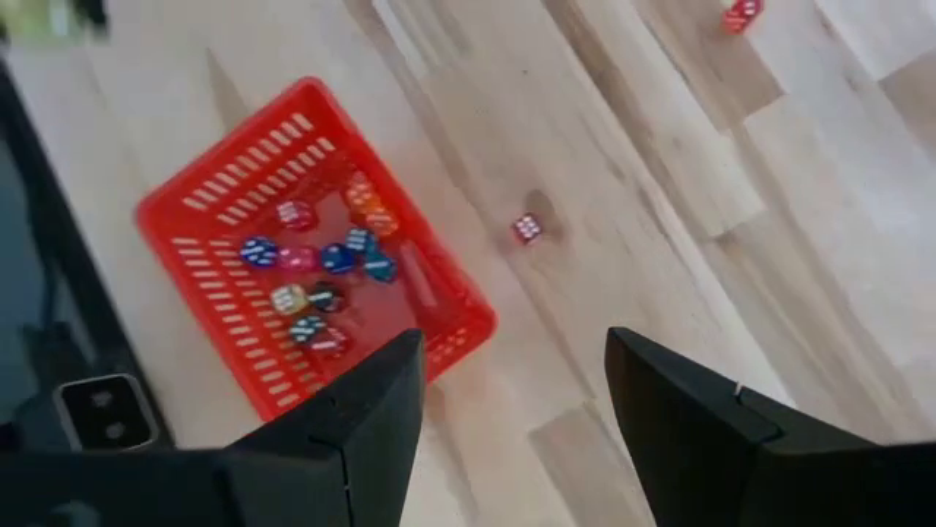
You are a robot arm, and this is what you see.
Is the red die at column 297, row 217 located at a straight-line distance greater than 4 inches from the gripper's fingertips? True or false? Answer: True.
If the fingertips moved straight toward the basket at column 290, row 155 and could travel 3 inches, would they fall short of it? True or false? Answer: True.
Assuming the dice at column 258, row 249 stays put, should the basket at column 290, row 155 be carried down or up in the picture to reach it? Answer: Down.
Does the dice show up to the right of the hand in the frame? True or false? Answer: False.
